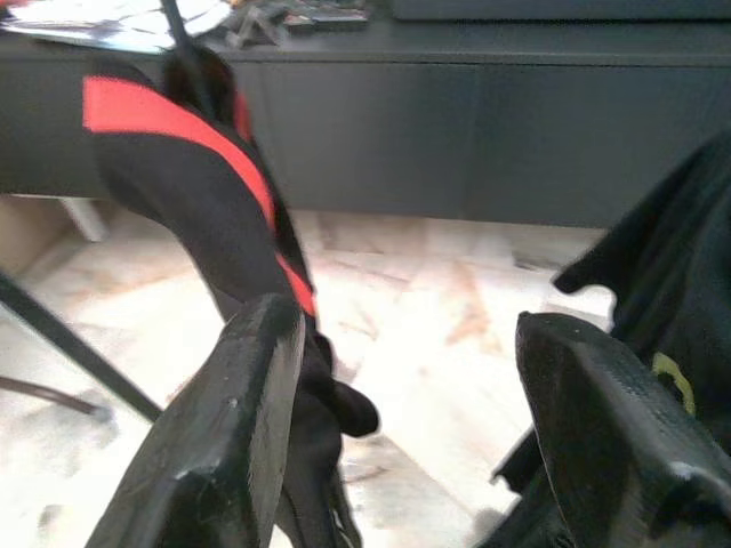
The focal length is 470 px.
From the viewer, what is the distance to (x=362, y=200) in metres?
0.97

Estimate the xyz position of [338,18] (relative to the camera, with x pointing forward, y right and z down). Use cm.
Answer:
(84.6, -5.8, -46.4)

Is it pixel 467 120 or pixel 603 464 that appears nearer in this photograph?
pixel 603 464

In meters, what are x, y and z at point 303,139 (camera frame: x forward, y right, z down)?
(0.896, -0.129, -0.257)

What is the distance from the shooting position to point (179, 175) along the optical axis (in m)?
0.15

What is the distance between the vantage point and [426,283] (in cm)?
112.4

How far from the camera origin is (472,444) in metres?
0.84

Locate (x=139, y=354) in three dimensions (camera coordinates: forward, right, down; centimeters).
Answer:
(101.4, -50.2, 17.6)

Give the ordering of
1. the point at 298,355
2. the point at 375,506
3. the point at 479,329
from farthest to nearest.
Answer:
the point at 479,329 > the point at 375,506 > the point at 298,355

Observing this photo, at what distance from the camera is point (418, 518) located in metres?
0.76

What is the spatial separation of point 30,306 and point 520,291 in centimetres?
95.9

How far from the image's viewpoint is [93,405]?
35.49 inches

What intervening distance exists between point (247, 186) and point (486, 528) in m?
0.76

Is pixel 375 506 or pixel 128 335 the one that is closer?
pixel 375 506

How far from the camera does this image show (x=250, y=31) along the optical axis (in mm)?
801

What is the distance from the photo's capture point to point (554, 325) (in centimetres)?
8.7

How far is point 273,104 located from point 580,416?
2.878ft

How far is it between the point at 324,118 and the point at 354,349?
471 millimetres

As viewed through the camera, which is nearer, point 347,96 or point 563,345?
point 563,345

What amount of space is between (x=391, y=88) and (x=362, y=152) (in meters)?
0.13

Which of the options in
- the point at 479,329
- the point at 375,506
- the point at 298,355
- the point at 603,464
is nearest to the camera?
the point at 603,464

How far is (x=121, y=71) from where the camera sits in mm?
138

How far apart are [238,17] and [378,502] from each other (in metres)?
0.91
